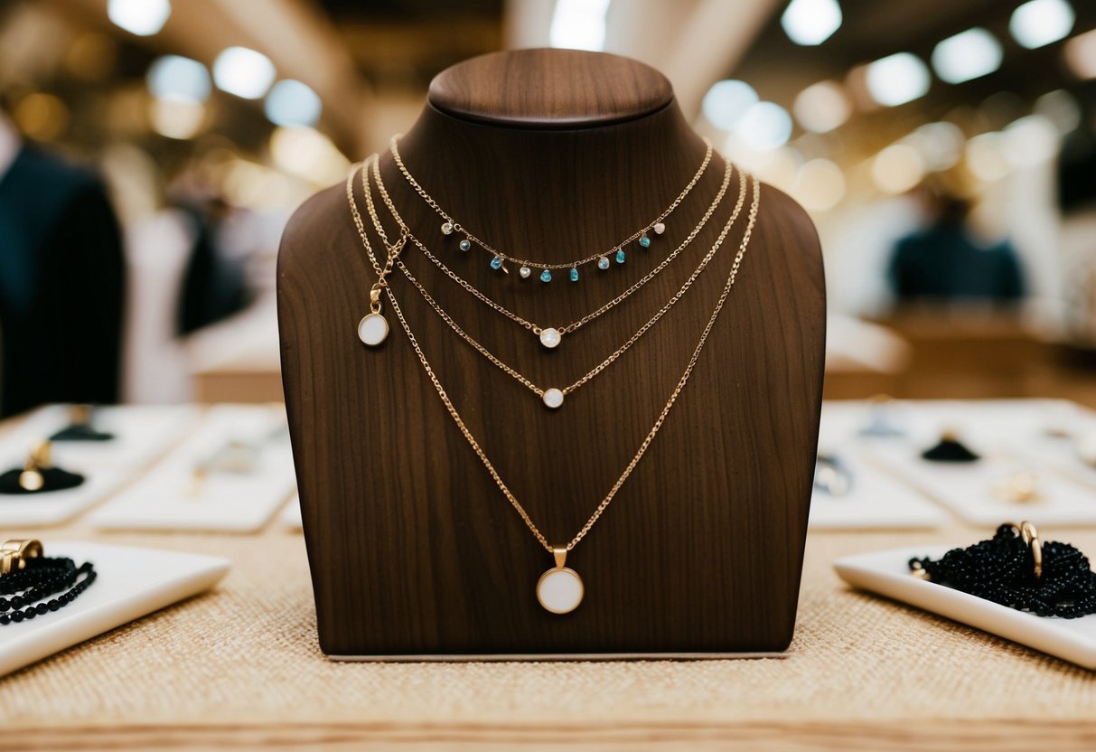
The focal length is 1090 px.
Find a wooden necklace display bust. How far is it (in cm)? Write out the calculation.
Position in the image: (559, 463)
Edges: (555, 51), (555, 655)
Size in the image = 655 - 51 = 604 px
Real size ≈ 22.6 cm
Depth = focal length · real size / size in the image = 1090 · 22.6 / 604 = 40.8 cm
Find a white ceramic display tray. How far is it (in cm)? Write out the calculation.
Position in the image: (217, 487)
Edges: (97, 526), (287, 446)
Size in the image = √((287 - 97)² + (526 - 446)²) = 206 px
Real size ≈ 11.4 cm
Depth = focal length · real size / size in the image = 1090 · 11.4 / 206 = 60.3 cm
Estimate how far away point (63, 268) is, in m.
0.872
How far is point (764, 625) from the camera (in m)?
0.404
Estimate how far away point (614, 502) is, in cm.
40.3
